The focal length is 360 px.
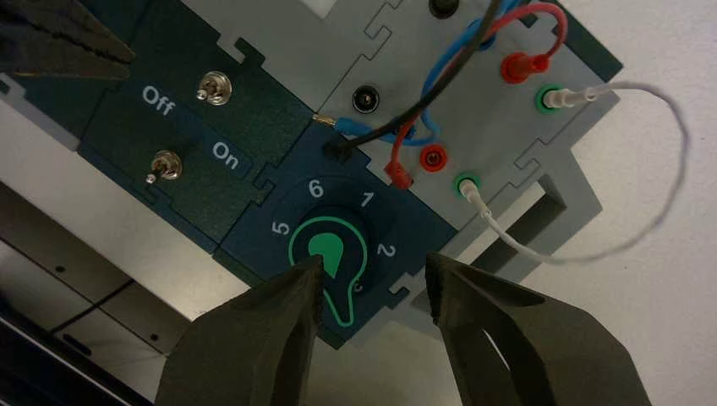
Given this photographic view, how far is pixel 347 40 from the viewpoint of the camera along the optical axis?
173 mm

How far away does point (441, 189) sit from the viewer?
0.621ft

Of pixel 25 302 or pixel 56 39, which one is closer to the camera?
pixel 56 39

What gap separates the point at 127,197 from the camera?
31.0 cm

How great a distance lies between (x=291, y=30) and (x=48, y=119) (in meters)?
0.151

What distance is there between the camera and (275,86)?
0.183 m

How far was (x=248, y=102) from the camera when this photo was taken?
18.7 centimetres

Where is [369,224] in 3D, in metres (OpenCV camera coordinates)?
(0.007, 0.013, 0.200)

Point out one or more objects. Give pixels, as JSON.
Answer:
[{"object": "thin dark-red cable", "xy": [561, 30]}]

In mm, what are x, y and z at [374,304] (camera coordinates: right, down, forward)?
(10, 62, 215)

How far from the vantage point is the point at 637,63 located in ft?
0.774

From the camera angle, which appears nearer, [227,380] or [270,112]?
[227,380]

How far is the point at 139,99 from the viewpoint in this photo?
0.634 feet

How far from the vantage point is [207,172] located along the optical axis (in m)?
0.202

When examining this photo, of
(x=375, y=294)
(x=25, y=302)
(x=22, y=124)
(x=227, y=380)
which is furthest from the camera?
(x=25, y=302)

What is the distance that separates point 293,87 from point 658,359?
0.362 metres

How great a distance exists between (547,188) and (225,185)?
17.7 cm

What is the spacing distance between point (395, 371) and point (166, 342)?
1.036ft
